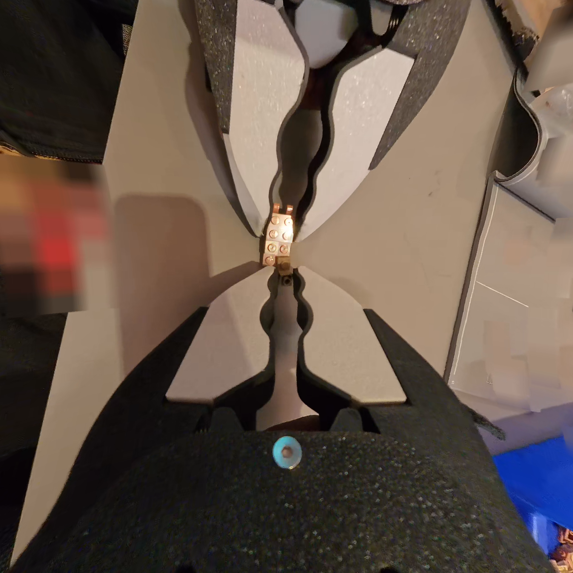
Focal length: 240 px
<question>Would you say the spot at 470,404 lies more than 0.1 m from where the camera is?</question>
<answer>Yes</answer>
